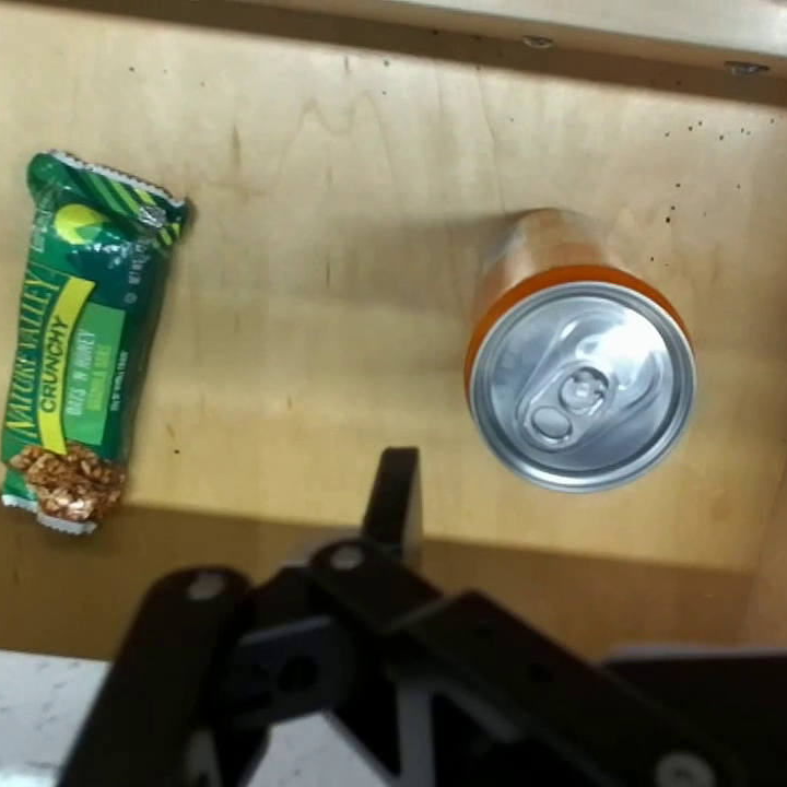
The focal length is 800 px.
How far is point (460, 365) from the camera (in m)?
0.299
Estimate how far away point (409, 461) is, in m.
0.149
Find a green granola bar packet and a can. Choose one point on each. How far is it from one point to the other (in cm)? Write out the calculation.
Green granola bar packet: at (107, 225), depth ≈ 26.4 cm
Can: at (578, 359), depth ≈ 18.9 cm
Offset across the image ≈ 15.3 cm
Depth offset = 26.4 - 18.9 = 7.5 cm
Total distance = √(offset across the image² + depth offset²) = √(15.3² + 7.5²) = 17.0 cm
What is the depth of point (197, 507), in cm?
32.0
